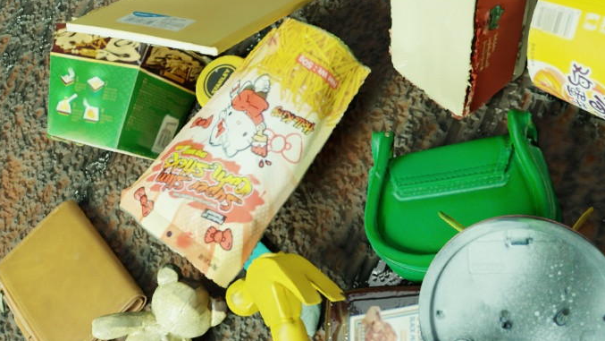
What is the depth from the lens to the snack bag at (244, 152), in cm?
65.7
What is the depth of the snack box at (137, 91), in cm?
73.1
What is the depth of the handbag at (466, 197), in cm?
58.7
